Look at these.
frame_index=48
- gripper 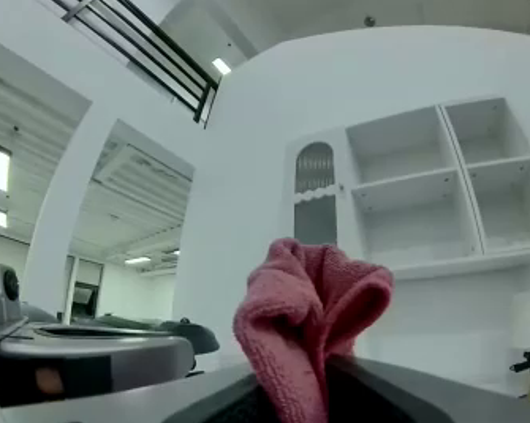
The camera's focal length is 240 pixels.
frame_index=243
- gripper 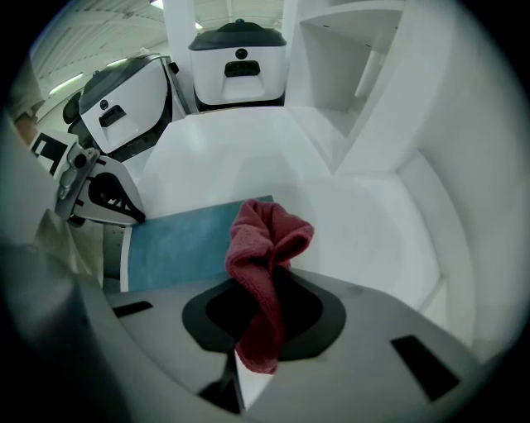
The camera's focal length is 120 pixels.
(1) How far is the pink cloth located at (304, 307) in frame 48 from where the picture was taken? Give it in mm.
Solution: About 86 millimetres
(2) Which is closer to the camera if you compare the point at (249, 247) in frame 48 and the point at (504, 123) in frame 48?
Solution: The point at (504, 123) in frame 48
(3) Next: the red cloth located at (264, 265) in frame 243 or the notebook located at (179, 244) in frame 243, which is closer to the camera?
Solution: The red cloth
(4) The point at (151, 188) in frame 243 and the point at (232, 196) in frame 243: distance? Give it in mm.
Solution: About 153 millimetres
